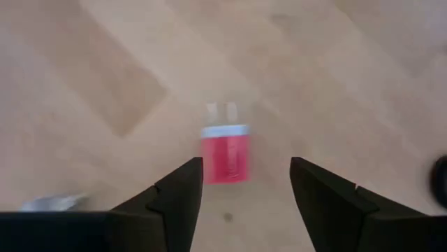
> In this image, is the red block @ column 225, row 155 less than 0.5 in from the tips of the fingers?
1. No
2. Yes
1.
